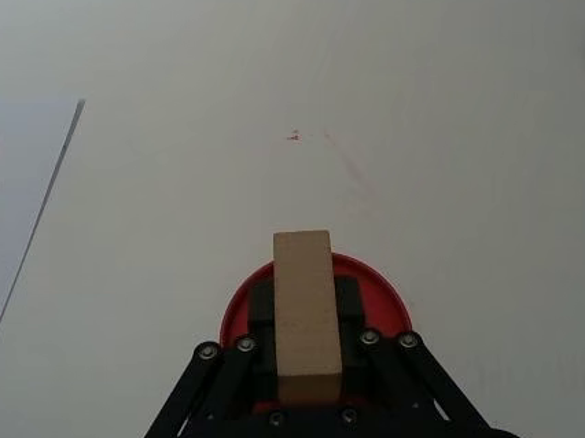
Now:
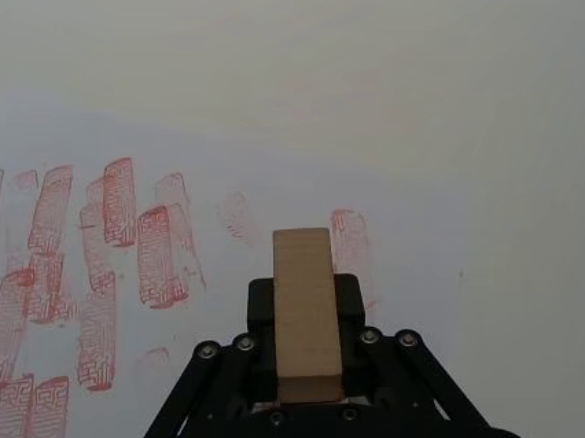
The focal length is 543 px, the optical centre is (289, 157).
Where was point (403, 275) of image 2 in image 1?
[15, 171]
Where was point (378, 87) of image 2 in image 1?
[16, 54]
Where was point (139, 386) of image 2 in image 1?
out of view
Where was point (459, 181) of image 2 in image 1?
[67, 103]
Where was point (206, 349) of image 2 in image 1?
on the gripper
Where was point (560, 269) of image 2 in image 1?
[131, 142]
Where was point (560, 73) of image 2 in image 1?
[152, 20]
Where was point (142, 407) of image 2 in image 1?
out of view
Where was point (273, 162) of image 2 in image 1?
out of view
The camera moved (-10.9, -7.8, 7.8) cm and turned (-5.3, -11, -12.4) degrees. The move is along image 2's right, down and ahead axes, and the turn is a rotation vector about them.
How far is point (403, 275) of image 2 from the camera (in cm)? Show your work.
Same point in image 1: (15, 171)
Lens distortion: small
With the camera's turn undone = (15, 171) rotated by (5.3, 11, 12.4) degrees = (142, 77)
Shift in x = 142 − 403 = -261 px
Pixels from centre = 142 − 289 = -147 px
Depth = (focal length × move right − pixels from centre × move ahead) / shift = (543 × (-10.9) − (-147) × 7.8) / (-261) = (-5918.7 − (-1146.6)) / (-261) = -4772.1 / (-261) = 18.3 cm
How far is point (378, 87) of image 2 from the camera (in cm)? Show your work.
Same point in image 1: (16, 54)
Lens distortion: small
With the camera's turn undone = (16, 54) rotated by (5.3, 11, 12.4) degrees = (162, -33)
Shift in x = 162 − 378 = -216 px
Pixels from centre = 162 − 289 = -127 px
Depth = (focal length × move right − pixels from centre × move ahead) / shift = (543 × (-10.9) − (-127) × 7.8) / (-216) = (-5918.7 − (-990.6)) / (-216) = -4928.1 / (-216) = 22.8 cm
